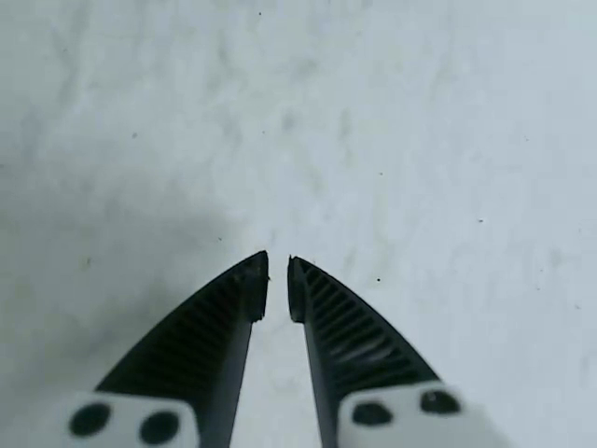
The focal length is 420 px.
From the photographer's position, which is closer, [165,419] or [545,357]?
[165,419]

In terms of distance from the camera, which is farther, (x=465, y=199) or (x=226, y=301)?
(x=465, y=199)

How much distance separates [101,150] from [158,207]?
26 mm

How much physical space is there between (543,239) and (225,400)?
18.7 cm

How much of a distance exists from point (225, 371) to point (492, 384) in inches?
5.70

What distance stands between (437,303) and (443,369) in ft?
0.090

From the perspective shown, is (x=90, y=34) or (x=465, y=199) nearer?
(x=90, y=34)

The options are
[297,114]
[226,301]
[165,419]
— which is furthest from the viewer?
[297,114]

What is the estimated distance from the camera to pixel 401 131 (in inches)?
7.45

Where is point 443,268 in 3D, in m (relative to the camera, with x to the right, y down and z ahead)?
(0.061, 0.020, 0.188)

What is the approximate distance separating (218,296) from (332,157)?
85 millimetres

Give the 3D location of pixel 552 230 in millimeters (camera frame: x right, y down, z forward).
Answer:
(128, 3, 220)

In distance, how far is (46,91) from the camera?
135mm

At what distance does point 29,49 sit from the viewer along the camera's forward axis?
0.442ft

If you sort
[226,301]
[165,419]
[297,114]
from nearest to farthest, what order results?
[165,419]
[226,301]
[297,114]

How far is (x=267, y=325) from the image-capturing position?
15.2cm

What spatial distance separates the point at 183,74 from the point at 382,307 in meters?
0.118

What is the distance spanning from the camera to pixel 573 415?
0.208 m

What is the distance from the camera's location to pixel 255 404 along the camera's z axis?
0.481ft

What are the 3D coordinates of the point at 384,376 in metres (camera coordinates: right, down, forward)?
(0.017, 0.032, 0.089)

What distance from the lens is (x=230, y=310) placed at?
109 mm

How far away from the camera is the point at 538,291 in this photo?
0.209 m

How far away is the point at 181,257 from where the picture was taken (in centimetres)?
14.4
